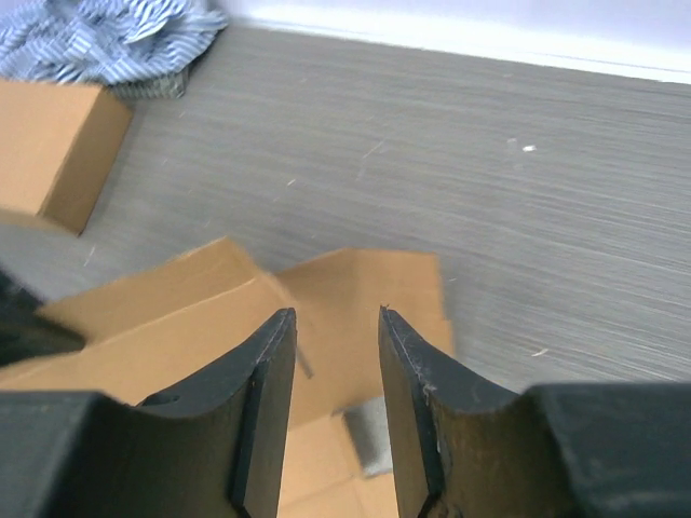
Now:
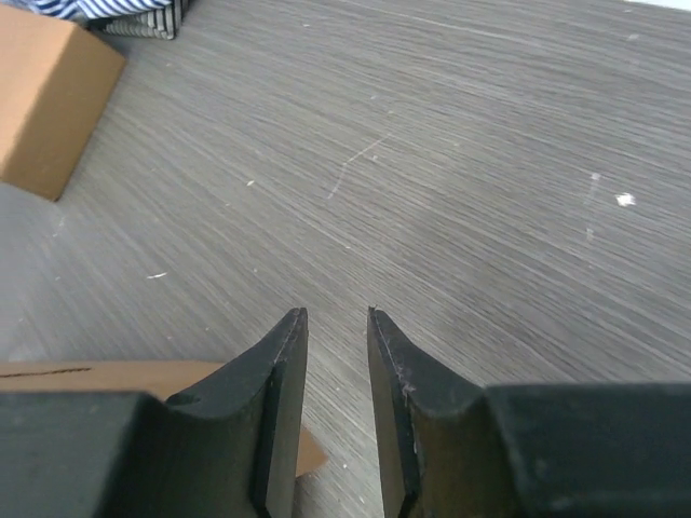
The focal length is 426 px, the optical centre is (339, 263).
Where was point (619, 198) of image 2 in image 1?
[525, 148]
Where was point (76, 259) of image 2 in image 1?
[121, 276]
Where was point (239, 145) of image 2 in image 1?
[271, 160]
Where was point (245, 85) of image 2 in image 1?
[264, 122]
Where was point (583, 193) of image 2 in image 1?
[507, 149]
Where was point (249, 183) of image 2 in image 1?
[290, 183]
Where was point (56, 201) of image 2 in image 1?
[80, 236]
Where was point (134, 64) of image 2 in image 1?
[141, 118]
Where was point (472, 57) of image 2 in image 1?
[426, 90]
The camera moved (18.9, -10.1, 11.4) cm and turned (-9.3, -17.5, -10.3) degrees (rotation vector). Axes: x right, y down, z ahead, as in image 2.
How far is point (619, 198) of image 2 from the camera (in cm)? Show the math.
Same point in image 1: (525, 148)
Lens distortion: small
Corrected for the turn = (525, 148) rotated by (9.3, 17.5, 10.3) degrees = (762, 93)
Shift in x = 762 - 619 = 143 px
Pixels from centre = 762 - 339 = 423 px
Depth = (focal length * move right - pixels from centre * move ahead) / shift = (426 * 18.9 - 423 * 11.4) / 143 = (8051.4 - 4822.2) / 143 = 3229.2 / 143 = 22.6 cm
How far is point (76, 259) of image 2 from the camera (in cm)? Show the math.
Same point in image 1: (121, 276)
Lens distortion: small
Corrected for the turn = (121, 276) rotated by (9.3, 17.5, 10.3) degrees = (272, 184)
Shift in x = 272 - 76 = 196 px
Pixels from centre = 272 - 339 = -67 px
Depth = (focal length * move right - pixels from centre * move ahead) / shift = (426 * 18.9 - (-67) * 11.4) / 196 = (8051.4 - (-763.8)) / 196 = 8815.2 / 196 = 45.0 cm
